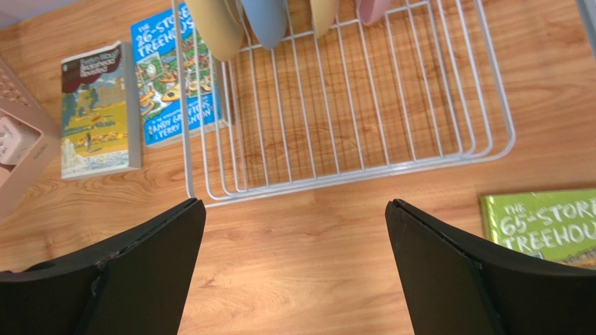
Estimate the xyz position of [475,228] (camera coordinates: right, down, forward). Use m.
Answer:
(0.204, 0.070, 0.367)

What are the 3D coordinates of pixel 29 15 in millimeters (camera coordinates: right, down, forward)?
(-483, -274, 560)

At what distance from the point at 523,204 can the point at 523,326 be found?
1.105 ft

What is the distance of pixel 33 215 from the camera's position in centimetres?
51.1

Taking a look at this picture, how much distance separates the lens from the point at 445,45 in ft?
1.307

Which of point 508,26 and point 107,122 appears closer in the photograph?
point 508,26

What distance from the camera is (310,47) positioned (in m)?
0.438

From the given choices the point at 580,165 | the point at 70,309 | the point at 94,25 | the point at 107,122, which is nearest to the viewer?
the point at 70,309

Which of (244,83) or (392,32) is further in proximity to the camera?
(244,83)

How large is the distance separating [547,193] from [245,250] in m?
0.354

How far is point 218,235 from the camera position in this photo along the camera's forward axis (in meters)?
0.436

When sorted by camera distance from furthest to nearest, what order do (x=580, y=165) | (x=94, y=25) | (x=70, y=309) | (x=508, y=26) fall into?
(x=94, y=25)
(x=508, y=26)
(x=580, y=165)
(x=70, y=309)

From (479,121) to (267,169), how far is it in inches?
10.55

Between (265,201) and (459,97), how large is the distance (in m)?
0.276

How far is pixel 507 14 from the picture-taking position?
1.267 feet

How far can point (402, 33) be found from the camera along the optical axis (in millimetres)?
412

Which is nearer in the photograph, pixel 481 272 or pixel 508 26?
pixel 481 272

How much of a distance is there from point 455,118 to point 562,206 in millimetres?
141

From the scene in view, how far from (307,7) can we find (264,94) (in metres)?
0.138

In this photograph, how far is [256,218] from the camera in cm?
42.7

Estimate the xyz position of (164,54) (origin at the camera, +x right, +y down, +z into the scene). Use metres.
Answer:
(-0.196, -0.166, 0.462)

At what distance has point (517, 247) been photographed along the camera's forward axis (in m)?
0.333

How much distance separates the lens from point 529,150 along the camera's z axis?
36.4 cm
